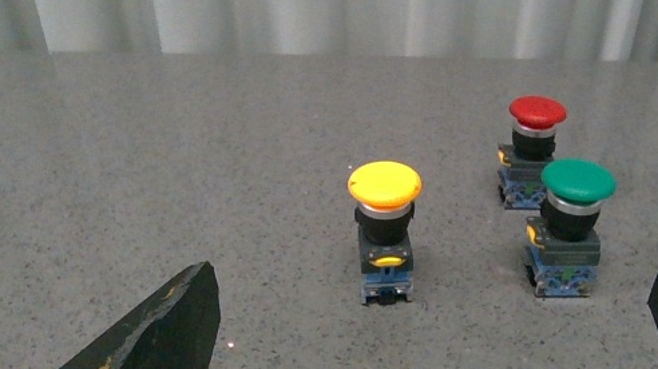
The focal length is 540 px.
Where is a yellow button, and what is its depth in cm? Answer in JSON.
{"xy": [383, 185], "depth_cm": 27.5}
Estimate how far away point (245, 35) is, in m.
0.69
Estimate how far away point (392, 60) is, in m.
0.66
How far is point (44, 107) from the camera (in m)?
0.53
